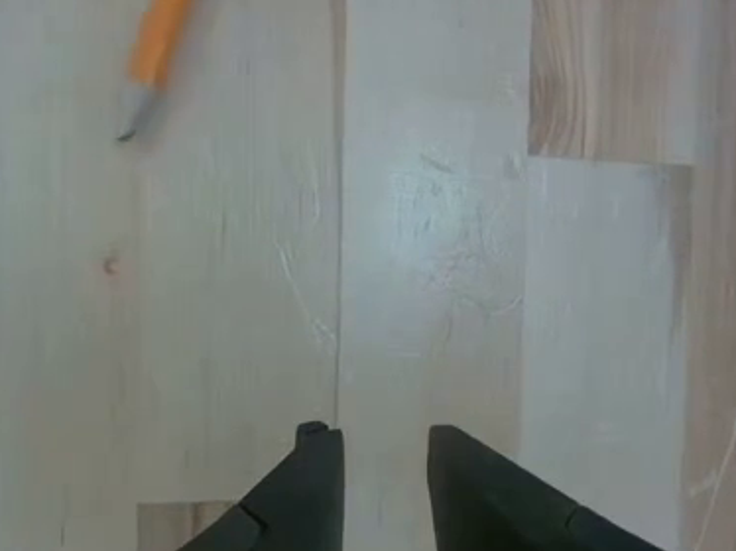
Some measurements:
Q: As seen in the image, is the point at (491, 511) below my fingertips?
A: Yes.
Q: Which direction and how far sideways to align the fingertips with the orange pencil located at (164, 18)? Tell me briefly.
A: About 4.5 centimeters to the left.
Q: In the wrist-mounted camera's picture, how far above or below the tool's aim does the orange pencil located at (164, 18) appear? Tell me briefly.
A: Approximately 7.1 centimeters up.
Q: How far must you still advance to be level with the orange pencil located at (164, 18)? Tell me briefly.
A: 5.1 centimeters ahead.
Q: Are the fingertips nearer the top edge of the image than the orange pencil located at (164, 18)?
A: No.
